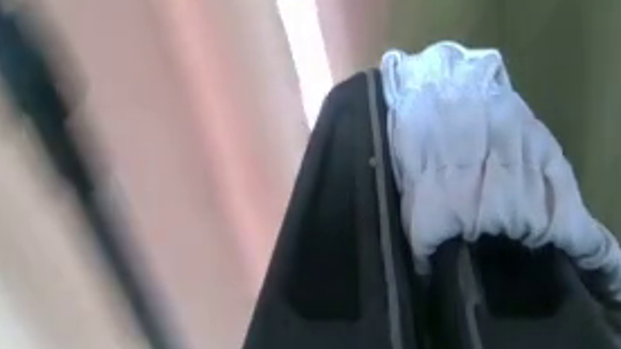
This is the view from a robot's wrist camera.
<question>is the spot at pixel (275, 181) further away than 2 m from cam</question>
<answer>No.</answer>
